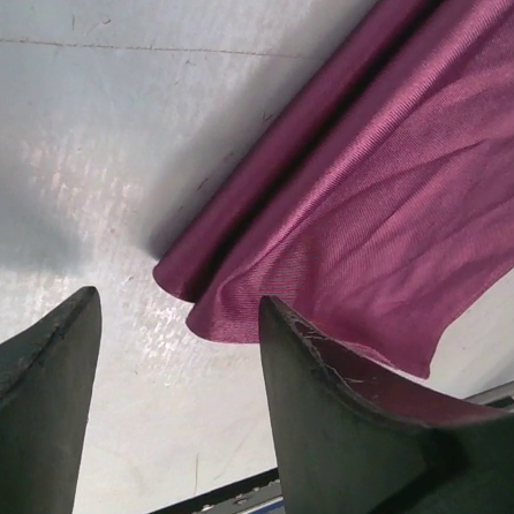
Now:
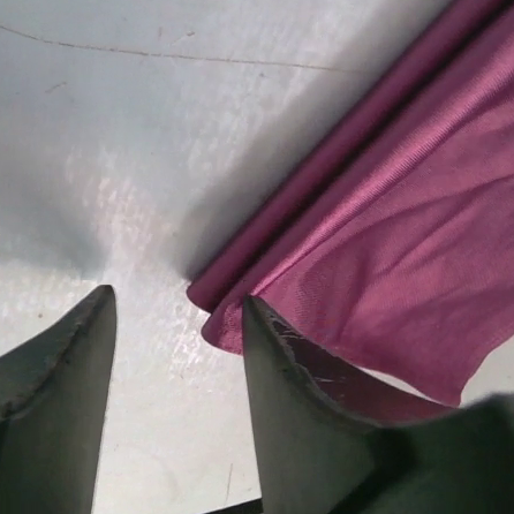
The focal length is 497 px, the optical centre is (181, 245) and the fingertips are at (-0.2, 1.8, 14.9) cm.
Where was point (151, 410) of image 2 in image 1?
[109, 408]
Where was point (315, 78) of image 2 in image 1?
[246, 65]
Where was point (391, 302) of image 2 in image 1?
[361, 277]
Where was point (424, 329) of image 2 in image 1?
[393, 304]
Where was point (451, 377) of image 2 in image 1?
[418, 350]
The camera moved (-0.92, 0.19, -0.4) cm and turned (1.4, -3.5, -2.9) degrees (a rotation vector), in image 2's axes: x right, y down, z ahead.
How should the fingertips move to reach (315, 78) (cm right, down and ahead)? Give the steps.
Match in image 1: (246, 65)
Lens distortion: small
With the camera's turn undone = (246, 65) rotated by (-1.4, 3.5, 2.9) degrees = (285, 81)
Disparity in x = 285 - 315 = -30 px
Pixels from centre = 285 - 181 = 104 px
Depth = (focal length * move right - pixels from centre * move ahead) / disparity = (497 * (-0.92) - 104 * (-0.4)) / (-30) = (-457.24 - (-41.6)) / (-30) = -415.64 / (-30) = 13.9 cm
Right of the camera = (x - centre x) * depth / focal length = (315 - 181) * 13.9 / 497 = 3.7 cm
Down from the camera = (y - centre y) * depth / focal length = (78 - 245) * 13.9 / 497 = -4.7 cm
From the fingertips = (right, down, depth) - fingertips = (3.7, -4.7, 13.9) - (-0.2, 1.8, 14.9) = (3.9, -6.5, -1.0) cm
Between the fingers? no
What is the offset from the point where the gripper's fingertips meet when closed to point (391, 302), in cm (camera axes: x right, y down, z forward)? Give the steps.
Match in image 1: (361, 277)
Lens distortion: small
With the camera's turn undone = (361, 277) rotated by (-1.4, 3.5, 2.9) degrees = (394, 300)
Disparity in x = 394 - 391 = 3 px, too small to triangulate
Depth by eye ~ 22.4 cm
Right of the camera = (x - centre x) * depth / focal length = (391 - 181) * 22.4 / 497 = 9.5 cm
Down from the camera = (y - centre y) * depth / focal length = (302 - 245) * 22.4 / 497 = 2.6 cm
From the fingertips = (right, down, depth) - fingertips = (9.5, 2.6, 22.4) - (-0.2, 1.8, 14.9) = (9.7, 0.8, 7.5) cm
Between the fingers? no
